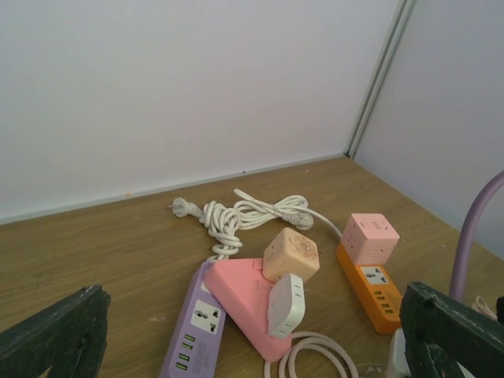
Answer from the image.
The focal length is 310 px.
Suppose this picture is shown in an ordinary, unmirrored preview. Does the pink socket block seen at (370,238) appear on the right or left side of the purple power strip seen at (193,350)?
right
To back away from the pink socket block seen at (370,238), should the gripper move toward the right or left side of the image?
left
